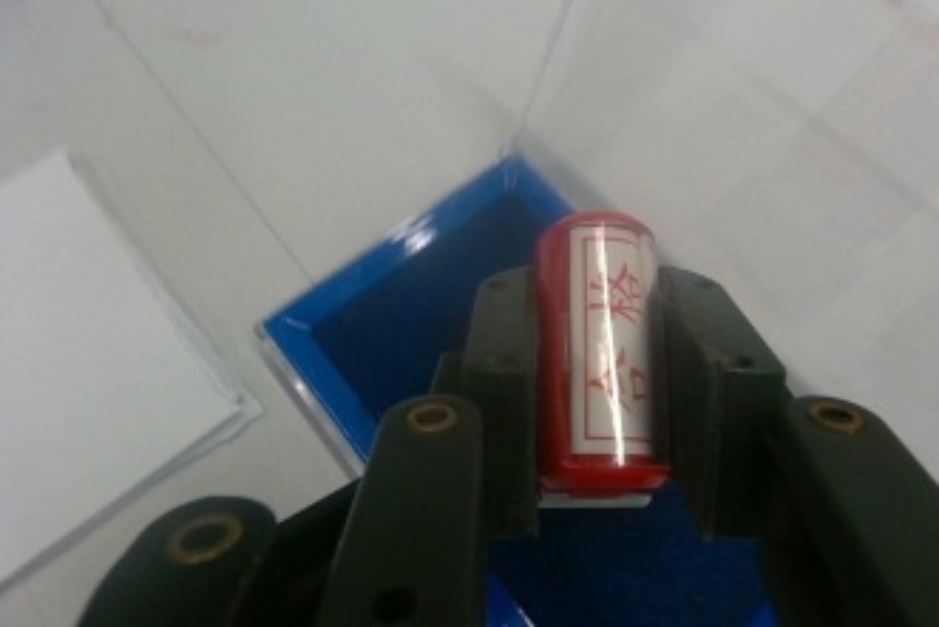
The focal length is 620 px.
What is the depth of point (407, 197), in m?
0.189
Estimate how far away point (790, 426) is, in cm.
6.8
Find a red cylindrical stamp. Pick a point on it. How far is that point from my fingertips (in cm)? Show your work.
Where the fingertips would meet: pixel (589, 321), depth ≈ 11.2 cm
Red cylindrical stamp: pixel (602, 426), depth ≈ 8.5 cm
Ahead = object depth - fingertip depth = 8.5 - 11.2 = -2.7 cm
Right of the fingertips ≈ 0.0 cm
Down from the fingertips ≈ 1.3 cm
Total distance = sqrt(ahead^2 + right^2 + down^2) = sqrt((-2.7)^2 + 0.0^2 + 1.3^2) = 3.0 cm
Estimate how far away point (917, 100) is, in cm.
21.5
